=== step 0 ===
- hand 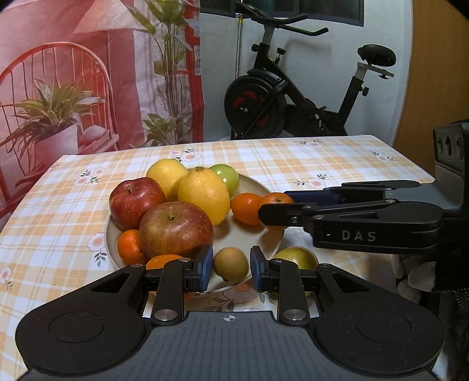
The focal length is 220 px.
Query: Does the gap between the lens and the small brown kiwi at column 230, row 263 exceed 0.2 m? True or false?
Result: False.
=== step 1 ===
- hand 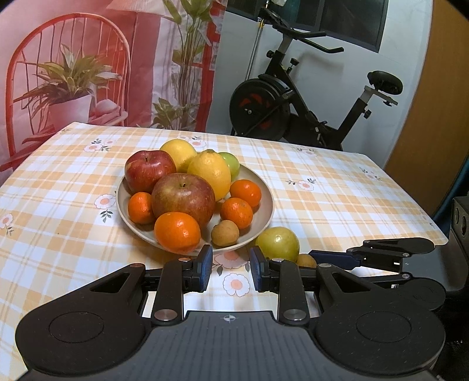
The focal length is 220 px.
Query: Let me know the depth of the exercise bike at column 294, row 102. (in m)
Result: 1.202 m.
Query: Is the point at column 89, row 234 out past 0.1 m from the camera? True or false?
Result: True.
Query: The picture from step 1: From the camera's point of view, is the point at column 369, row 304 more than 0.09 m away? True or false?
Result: False.
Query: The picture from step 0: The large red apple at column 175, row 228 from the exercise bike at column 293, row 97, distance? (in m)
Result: 1.215 m.
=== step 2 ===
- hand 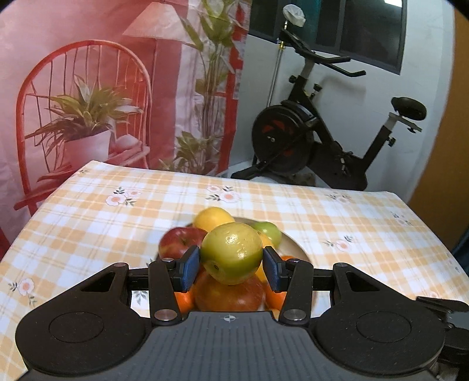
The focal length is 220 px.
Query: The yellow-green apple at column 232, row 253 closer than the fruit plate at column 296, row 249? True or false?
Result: True.
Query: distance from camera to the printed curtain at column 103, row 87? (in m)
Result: 0.438 m.
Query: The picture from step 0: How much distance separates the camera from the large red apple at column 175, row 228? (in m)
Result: 0.167 m.
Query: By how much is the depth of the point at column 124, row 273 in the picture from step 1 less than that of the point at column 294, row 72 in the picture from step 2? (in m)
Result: 1.316 m.
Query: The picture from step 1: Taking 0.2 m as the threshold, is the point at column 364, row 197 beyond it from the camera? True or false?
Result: True.
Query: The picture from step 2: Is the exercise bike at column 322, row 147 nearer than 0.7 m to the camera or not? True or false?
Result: False.
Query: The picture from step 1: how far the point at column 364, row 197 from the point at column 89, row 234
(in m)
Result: 0.462 m.
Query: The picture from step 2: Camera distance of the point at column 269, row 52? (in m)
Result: 1.345 m.
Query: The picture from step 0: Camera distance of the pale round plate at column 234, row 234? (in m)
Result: 0.239 m.
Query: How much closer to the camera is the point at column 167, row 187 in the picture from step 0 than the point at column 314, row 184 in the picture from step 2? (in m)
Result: 1.216 m.
